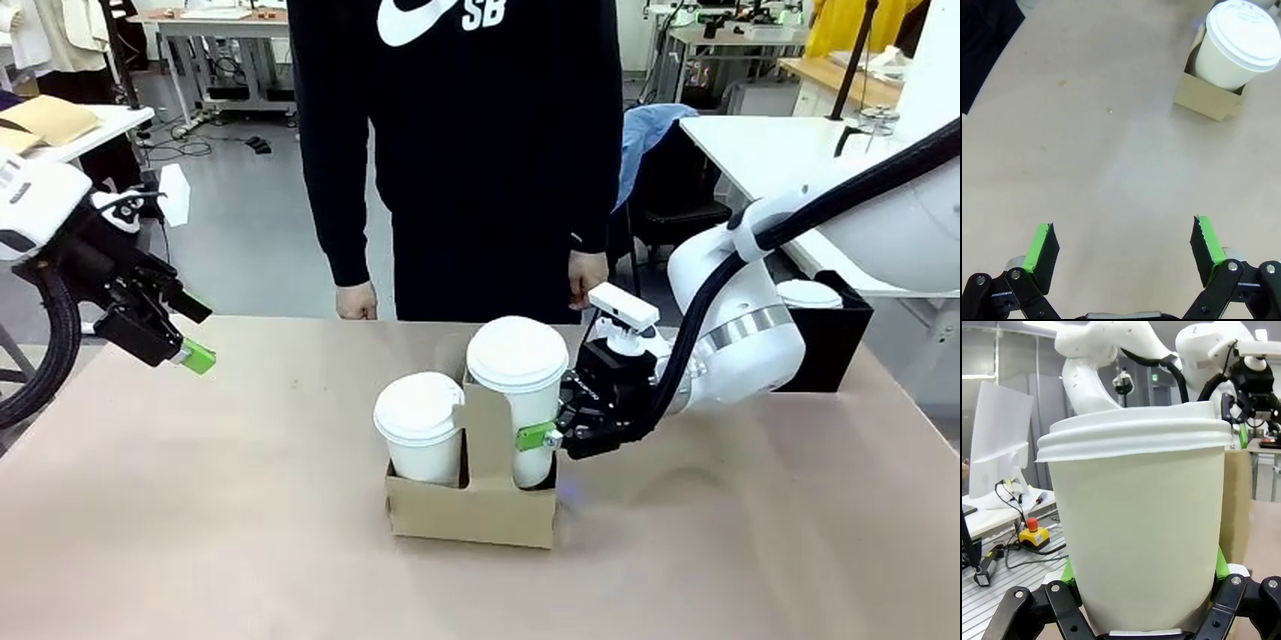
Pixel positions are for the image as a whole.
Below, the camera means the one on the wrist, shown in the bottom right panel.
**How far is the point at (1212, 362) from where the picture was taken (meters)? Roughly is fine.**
roughly 0.40 m

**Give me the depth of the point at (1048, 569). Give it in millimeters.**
roughly 648 mm

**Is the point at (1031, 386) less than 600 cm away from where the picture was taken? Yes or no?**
yes

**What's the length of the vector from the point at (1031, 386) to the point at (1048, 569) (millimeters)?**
roughly 3112 mm

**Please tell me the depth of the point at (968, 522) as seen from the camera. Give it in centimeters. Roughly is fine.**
roughly 77 cm

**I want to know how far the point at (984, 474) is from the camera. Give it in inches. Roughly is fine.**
roughly 27 in

